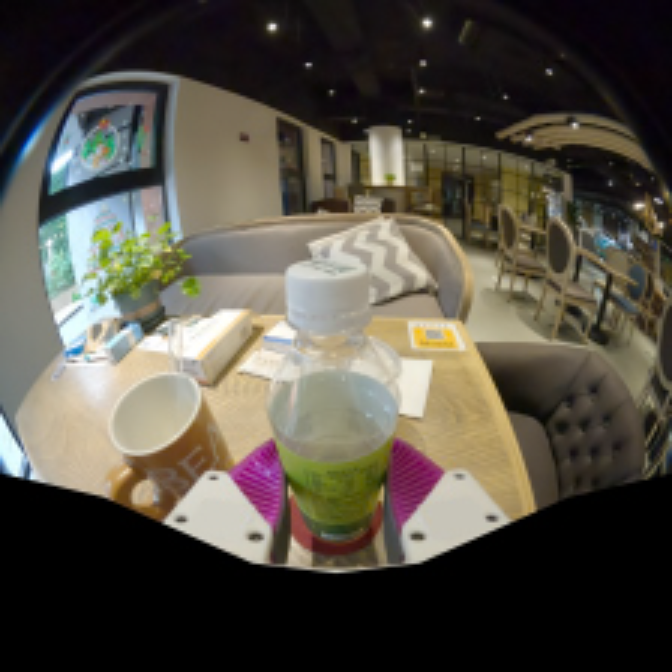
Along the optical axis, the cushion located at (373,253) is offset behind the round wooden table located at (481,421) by eighty-three centimetres.
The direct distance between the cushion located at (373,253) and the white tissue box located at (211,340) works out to eighty-nine centimetres.
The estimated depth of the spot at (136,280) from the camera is forty-eight centimetres.
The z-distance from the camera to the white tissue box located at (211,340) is thirty-nine centimetres.
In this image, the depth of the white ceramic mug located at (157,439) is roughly eighteen centimetres.
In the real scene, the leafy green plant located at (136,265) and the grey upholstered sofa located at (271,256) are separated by one hundred four centimetres, point to point.
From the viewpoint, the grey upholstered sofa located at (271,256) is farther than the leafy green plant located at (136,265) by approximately one hundred centimetres.
